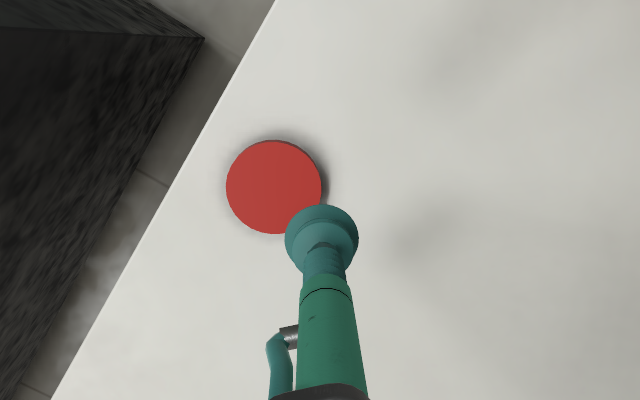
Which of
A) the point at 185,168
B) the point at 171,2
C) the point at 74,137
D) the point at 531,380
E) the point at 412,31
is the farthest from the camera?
the point at 171,2

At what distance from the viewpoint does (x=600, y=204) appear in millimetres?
318

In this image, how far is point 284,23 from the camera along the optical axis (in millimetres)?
286

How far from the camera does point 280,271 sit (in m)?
0.329

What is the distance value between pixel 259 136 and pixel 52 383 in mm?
1173

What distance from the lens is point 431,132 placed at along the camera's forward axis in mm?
304

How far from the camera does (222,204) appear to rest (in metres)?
0.316

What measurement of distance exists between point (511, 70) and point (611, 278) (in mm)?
151

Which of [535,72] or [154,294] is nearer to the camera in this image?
[535,72]

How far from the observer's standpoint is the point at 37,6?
450 mm

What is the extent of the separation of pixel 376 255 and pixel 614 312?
0.531 feet

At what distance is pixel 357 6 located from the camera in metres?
0.284

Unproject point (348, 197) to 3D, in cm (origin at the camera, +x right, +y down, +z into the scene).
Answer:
(1.7, -0.2, 31.5)

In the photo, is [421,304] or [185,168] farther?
[421,304]

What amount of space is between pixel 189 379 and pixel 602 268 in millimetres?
279

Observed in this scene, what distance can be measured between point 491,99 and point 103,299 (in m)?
1.063

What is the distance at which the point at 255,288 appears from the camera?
1.089 feet

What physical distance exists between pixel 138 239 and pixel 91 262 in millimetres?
118

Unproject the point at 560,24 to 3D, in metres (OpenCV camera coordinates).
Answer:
(0.133, -0.097, 0.288)

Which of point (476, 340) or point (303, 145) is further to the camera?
point (476, 340)

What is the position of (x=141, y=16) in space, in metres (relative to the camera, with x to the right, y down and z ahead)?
(-0.259, -0.266, 0.756)

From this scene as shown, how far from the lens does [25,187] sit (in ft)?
1.788

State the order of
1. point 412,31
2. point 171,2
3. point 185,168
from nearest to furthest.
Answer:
point 412,31 → point 185,168 → point 171,2
